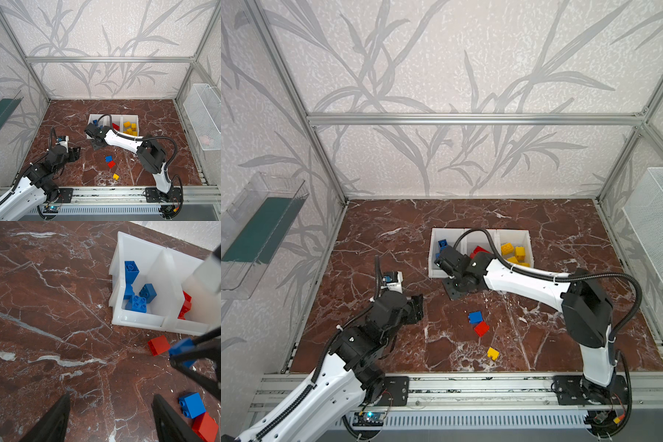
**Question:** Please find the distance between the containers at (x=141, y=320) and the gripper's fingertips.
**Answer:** 175 millimeters

